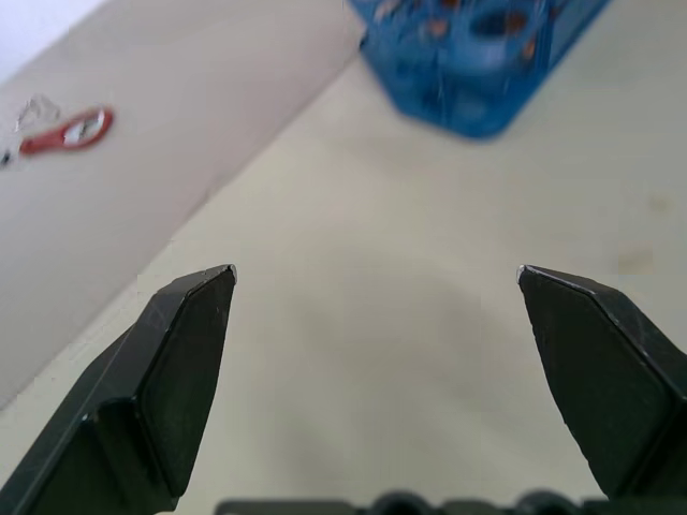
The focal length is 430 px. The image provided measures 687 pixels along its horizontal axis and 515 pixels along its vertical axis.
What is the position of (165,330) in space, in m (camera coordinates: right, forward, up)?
(-0.028, 0.067, -0.012)

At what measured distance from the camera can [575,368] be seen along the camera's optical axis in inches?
3.15

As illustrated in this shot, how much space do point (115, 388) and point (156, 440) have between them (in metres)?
0.010

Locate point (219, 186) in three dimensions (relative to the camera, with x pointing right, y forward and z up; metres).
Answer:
(-0.083, 0.286, 0.049)

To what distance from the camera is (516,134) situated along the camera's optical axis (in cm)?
22.6

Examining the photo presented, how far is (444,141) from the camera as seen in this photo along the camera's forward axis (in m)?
0.241

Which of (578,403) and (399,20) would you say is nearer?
(578,403)

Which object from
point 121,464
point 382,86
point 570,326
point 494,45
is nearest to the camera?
point 121,464

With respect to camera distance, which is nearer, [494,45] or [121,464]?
[121,464]

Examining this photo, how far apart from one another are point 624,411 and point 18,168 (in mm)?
490

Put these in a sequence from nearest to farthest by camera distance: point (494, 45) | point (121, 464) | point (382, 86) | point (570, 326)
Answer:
1. point (121, 464)
2. point (570, 326)
3. point (494, 45)
4. point (382, 86)

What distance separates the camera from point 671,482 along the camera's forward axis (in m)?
0.062

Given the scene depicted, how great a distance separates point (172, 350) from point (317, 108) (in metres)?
0.255

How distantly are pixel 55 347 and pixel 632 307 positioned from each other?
302 mm

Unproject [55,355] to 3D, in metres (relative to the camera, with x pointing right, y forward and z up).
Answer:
(-0.177, 0.260, -0.060)

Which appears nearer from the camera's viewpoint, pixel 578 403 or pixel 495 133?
pixel 578 403

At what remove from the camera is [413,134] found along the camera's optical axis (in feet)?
0.823

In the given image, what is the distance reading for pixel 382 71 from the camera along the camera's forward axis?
269 millimetres

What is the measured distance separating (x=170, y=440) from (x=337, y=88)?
0.275m

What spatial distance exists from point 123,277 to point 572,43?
307mm

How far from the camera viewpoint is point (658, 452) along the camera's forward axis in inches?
2.44

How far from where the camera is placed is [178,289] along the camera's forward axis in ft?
0.257

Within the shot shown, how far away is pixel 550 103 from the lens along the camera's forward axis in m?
0.228
